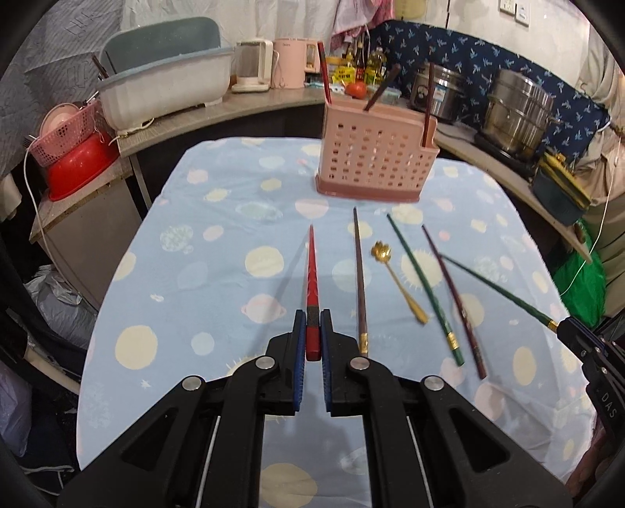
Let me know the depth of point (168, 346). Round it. 0.20 m
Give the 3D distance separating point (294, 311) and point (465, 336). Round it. 0.20 m
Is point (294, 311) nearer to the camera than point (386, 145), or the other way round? point (294, 311)
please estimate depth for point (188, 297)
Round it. 0.24 m
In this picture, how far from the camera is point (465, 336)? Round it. 0.23 m
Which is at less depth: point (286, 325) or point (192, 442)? point (192, 442)
